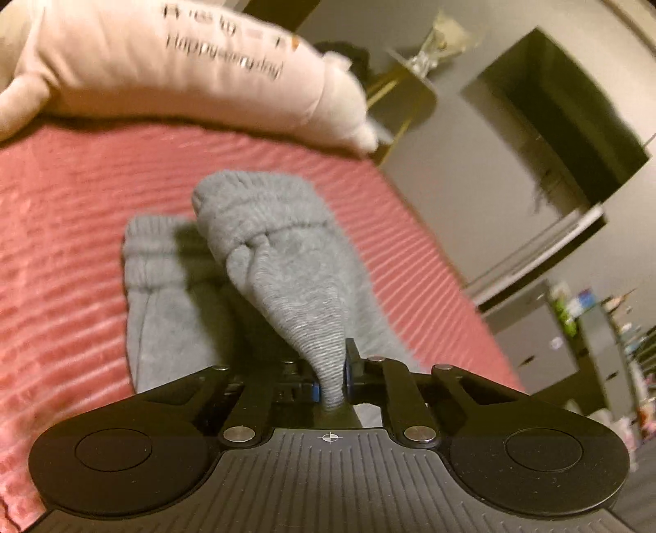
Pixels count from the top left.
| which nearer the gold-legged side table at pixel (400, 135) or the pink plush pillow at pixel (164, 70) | The pink plush pillow |
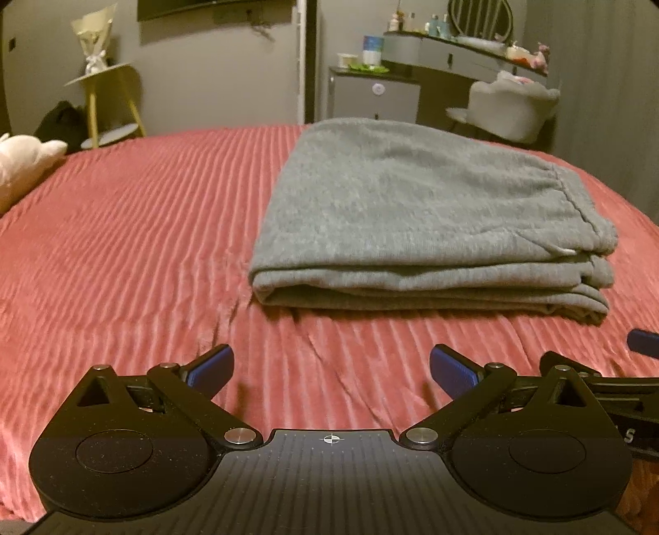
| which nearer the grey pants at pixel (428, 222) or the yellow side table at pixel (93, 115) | The grey pants |
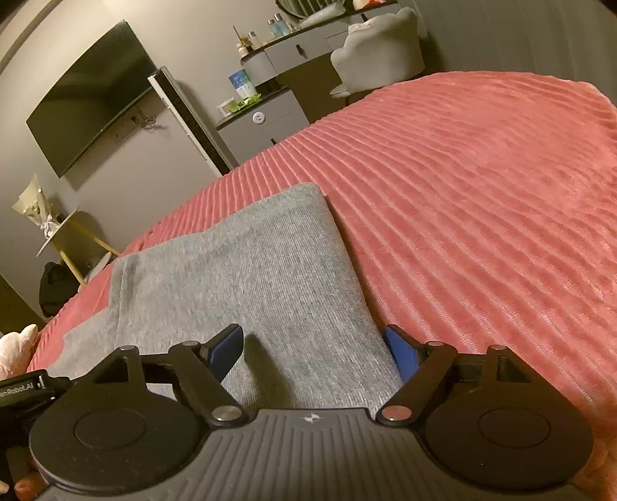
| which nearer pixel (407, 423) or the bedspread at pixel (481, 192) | Pixel (407, 423) |
